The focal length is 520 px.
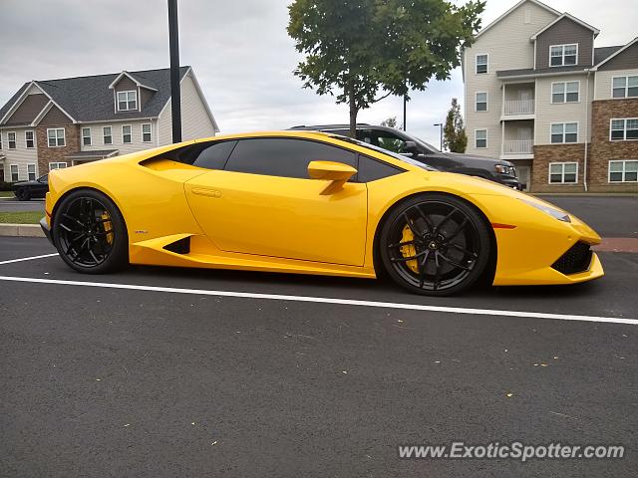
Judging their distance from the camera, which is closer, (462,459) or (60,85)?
(462,459)

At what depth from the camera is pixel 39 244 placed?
6.79m

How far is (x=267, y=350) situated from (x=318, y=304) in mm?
949

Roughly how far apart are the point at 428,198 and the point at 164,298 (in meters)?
2.05

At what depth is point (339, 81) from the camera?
58.8 feet

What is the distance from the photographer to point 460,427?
1.88 meters

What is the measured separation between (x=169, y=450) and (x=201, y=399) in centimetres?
38

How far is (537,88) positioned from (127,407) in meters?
35.9

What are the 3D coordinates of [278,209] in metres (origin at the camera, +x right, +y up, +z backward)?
(-0.31, 0.23, -4.06)

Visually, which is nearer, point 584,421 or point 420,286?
point 584,421

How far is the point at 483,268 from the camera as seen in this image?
3711 mm

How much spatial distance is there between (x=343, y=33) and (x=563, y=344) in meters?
16.3

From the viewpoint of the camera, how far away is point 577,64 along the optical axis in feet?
109

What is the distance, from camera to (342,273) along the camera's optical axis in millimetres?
4000

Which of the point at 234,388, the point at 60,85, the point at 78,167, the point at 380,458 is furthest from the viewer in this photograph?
the point at 60,85

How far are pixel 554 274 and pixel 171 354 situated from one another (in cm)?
259

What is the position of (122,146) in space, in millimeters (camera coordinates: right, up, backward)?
(-13920, 6519, -36906)

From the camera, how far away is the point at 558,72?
32.6 meters

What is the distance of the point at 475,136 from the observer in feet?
117

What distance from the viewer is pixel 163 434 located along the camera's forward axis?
1.84 m

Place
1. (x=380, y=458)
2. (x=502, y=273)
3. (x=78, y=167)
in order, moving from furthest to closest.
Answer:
1. (x=78, y=167)
2. (x=502, y=273)
3. (x=380, y=458)

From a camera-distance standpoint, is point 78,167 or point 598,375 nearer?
point 598,375

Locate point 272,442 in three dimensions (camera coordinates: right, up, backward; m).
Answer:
(-0.16, -0.70, -1.78)
